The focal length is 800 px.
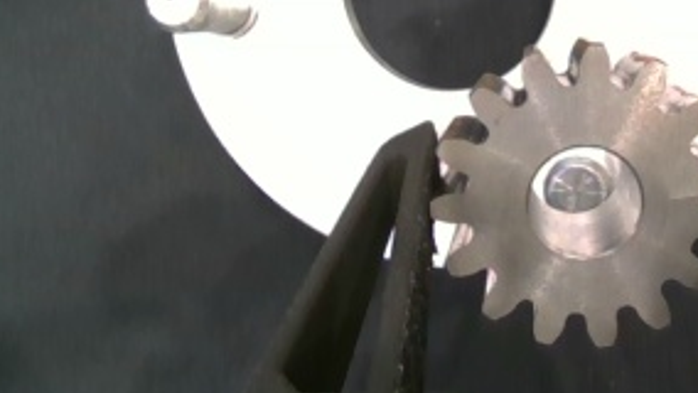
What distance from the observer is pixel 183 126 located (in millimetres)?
218

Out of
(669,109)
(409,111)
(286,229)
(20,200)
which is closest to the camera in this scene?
(669,109)

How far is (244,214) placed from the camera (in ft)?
0.715

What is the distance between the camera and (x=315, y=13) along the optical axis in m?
0.194

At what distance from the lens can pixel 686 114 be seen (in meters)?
0.098

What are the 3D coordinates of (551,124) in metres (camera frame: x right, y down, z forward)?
(0.027, -0.010, 0.103)

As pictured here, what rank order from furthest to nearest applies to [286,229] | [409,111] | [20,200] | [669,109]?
[20,200] > [286,229] > [409,111] > [669,109]

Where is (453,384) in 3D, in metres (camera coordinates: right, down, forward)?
(0.028, 0.050, 0.210)

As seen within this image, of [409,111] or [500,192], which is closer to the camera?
[500,192]

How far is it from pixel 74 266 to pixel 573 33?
149mm

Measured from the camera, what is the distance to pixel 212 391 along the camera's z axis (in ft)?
0.757

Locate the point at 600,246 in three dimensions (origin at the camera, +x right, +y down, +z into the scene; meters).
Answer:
(0.034, 0.007, 0.105)

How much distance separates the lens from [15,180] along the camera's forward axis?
0.236 m

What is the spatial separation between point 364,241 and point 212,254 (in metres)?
0.131

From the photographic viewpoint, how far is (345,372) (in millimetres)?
91

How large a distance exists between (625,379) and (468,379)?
41 mm

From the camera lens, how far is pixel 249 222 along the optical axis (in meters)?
0.218

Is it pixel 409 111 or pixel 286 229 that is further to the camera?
pixel 286 229

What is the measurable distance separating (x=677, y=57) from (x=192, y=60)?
0.116m

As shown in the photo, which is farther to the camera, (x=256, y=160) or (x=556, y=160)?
(x=256, y=160)

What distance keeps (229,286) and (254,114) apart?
4.9 cm

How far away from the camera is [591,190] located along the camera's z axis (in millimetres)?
107

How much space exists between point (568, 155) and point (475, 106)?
0.050 ft
